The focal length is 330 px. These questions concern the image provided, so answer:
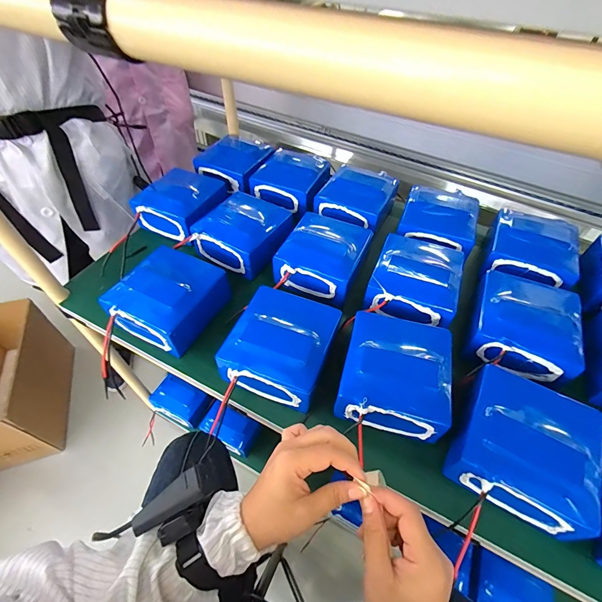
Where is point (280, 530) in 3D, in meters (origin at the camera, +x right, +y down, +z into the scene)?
(-0.018, 0.193, 0.279)

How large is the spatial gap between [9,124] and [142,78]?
0.54 meters

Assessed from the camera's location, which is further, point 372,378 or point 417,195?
point 417,195

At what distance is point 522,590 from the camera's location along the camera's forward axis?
0.68m

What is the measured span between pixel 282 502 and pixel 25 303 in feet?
3.84

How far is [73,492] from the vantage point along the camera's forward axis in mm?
1054

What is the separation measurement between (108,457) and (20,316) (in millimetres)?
537

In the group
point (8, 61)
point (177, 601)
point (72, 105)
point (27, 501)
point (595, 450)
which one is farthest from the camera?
point (27, 501)

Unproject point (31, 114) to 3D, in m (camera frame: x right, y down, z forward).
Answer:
(-0.470, -0.325, 0.580)

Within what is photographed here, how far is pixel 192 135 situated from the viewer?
119.3 cm

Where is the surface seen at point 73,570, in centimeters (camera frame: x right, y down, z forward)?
(-19.1, 22.6, 27.8)

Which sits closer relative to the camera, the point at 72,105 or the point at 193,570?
the point at 193,570

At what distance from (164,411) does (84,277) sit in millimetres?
435

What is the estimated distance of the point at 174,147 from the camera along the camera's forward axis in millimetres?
1155

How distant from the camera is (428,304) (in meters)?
0.52

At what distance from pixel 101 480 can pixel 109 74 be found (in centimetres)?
122.1

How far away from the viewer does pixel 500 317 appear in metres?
0.49

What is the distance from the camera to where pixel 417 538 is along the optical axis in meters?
0.26

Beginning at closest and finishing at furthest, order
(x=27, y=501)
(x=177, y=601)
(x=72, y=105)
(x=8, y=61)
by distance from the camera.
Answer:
(x=177, y=601)
(x=8, y=61)
(x=72, y=105)
(x=27, y=501)

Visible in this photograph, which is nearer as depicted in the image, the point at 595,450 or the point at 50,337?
the point at 595,450

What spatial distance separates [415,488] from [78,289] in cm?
65.1

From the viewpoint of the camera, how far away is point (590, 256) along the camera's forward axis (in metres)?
0.62

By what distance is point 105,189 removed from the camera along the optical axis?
0.70 m
